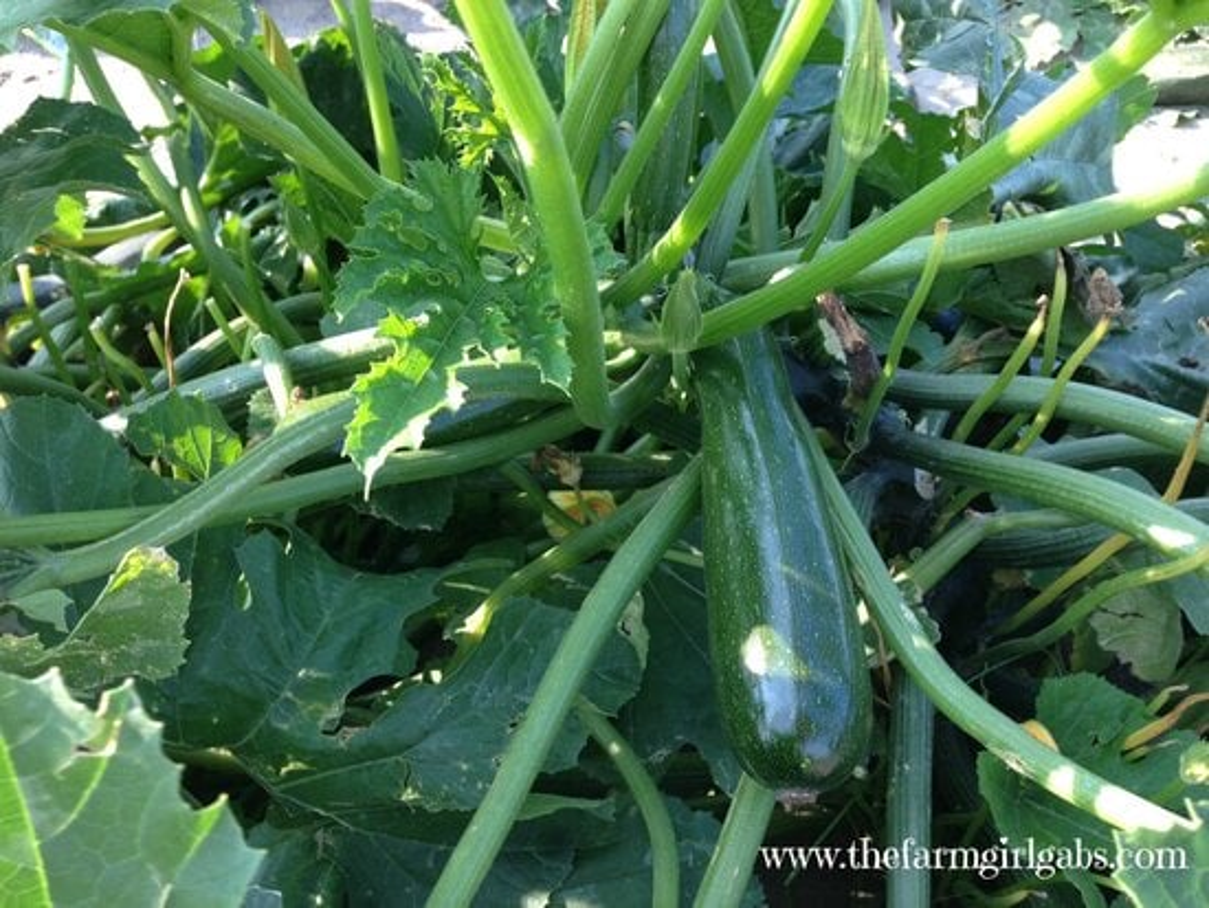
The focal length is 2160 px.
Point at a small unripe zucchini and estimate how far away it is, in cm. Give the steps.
Location: (774, 581)
Edges: (735, 339), (810, 788)
Apparent span = √((810 − 735)² + (788 − 339)²) = 455 px
Actual span ≈ 23.0 cm
Distance from the camera = focal length × actual span / apparent span = 2160 × 23.0 / 455 = 109.2 cm
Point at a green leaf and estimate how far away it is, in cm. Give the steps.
Location: (458, 722)
Edges: (295, 801), (625, 638)
Apparent span = √((625 − 295)² + (801 − 638)²) = 368 px
Actual span ≈ 18.8 cm
Distance from the camera = focal length × actual span / apparent span = 2160 × 18.8 / 368 = 110.3 cm
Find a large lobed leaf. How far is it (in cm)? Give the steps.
Location: (436, 308)
Edges: (368, 484), (456, 168)
Apparent span = √((456 − 368)² + (484 − 168)²) = 328 px
Actual span ≈ 15.1 cm
Distance from the camera = focal length × actual span / apparent span = 2160 × 15.1 / 328 = 99.4 cm
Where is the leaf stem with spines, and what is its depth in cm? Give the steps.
Location: (935, 192)
Edges: (702, 337), (1177, 34)
Apparent span = √((1177 − 702)² + (337 − 34)²) = 563 px
Actual span ≈ 26.1 cm
Distance from the camera = focal length × actual span / apparent span = 2160 × 26.1 / 563 = 100.1 cm
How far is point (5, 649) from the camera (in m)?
1.004
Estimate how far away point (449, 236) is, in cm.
100.7
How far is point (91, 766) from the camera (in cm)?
82.1
